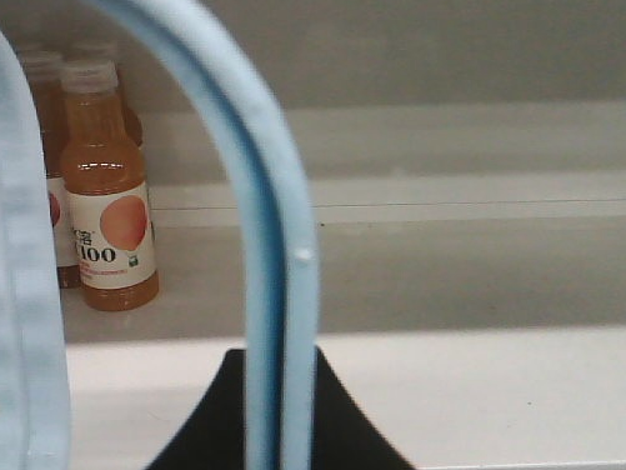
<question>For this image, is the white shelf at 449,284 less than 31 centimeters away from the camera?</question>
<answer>nope</answer>
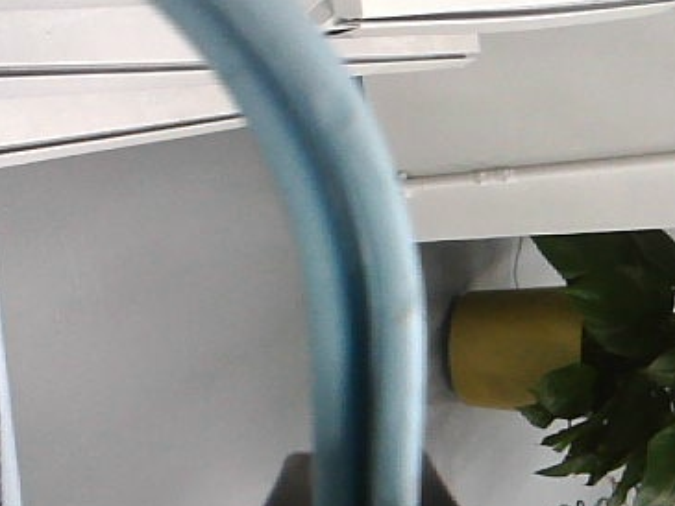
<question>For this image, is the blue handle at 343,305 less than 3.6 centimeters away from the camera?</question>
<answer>nope</answer>
